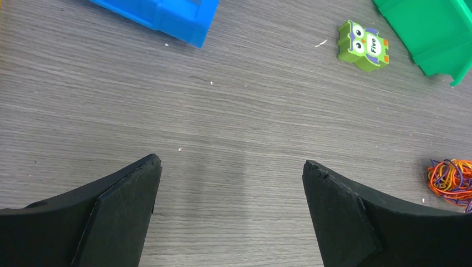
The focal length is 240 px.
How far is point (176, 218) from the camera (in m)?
0.201
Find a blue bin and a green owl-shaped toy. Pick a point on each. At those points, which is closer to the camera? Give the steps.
Blue bin: at (181, 18), depth ≈ 18.4 cm
Green owl-shaped toy: at (363, 47), depth ≈ 30.1 cm
Depths: 18.4 < 30.1
Answer: blue bin
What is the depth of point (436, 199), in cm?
31.5
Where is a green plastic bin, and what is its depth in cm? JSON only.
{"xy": [429, 22], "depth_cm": 31.7}
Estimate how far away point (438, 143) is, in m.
0.342
